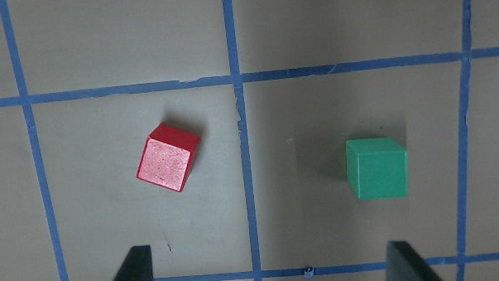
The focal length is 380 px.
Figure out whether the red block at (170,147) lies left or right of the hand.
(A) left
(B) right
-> A
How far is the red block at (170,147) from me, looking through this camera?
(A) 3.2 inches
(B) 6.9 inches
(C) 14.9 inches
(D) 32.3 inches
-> C
